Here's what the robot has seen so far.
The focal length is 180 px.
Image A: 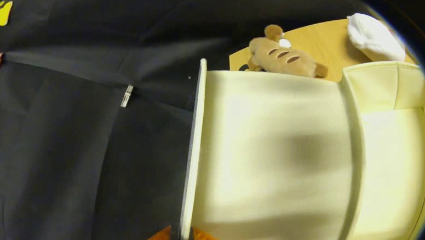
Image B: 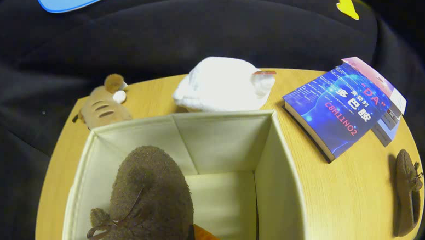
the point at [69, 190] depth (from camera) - 11.7 inches
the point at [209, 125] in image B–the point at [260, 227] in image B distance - 7.2 inches
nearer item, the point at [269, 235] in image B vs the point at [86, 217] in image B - the point at [86, 217] in image B
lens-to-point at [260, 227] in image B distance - 8.3 inches
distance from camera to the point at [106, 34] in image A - 19.6 inches
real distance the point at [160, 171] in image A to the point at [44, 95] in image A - 25.0 inches
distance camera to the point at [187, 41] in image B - 19.2 inches
